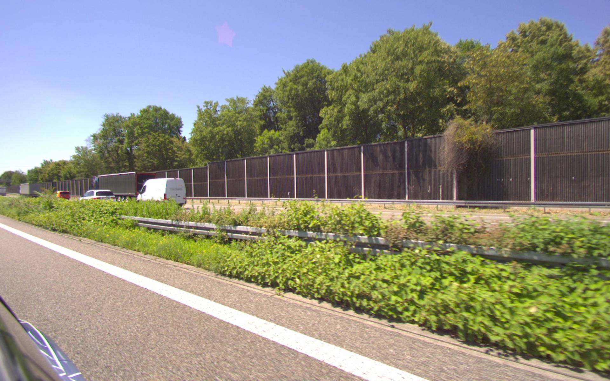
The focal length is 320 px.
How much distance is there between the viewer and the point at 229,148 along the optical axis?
43.0m

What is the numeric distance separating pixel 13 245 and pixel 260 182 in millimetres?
27697

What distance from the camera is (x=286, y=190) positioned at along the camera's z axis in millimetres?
34001

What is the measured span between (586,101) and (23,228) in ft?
128

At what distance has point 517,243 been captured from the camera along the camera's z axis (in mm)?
3933

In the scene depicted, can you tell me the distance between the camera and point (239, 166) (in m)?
39.1

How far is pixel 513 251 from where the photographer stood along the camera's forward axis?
390cm

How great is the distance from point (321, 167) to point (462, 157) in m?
12.8

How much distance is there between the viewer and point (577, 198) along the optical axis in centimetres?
1901

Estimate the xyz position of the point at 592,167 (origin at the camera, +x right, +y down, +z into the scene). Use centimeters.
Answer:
(1705, -125, 1852)

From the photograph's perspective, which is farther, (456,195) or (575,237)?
(456,195)

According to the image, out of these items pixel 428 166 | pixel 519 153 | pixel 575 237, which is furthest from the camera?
pixel 428 166

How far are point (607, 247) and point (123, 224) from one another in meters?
12.3

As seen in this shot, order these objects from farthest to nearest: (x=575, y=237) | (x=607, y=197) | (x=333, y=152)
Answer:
(x=333, y=152) > (x=607, y=197) > (x=575, y=237)

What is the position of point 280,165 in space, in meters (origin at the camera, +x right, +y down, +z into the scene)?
(-2.12, -2.56, 34.51)

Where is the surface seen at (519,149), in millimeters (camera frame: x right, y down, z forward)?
(14559, -2564, 21054)

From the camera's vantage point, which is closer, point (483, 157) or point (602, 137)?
point (602, 137)

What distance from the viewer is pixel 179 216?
31.3 feet

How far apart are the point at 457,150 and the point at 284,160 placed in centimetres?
1769

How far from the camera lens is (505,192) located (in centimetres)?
2168

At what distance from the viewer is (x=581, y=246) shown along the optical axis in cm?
352

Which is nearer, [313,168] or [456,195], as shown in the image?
[456,195]

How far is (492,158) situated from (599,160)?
215 inches
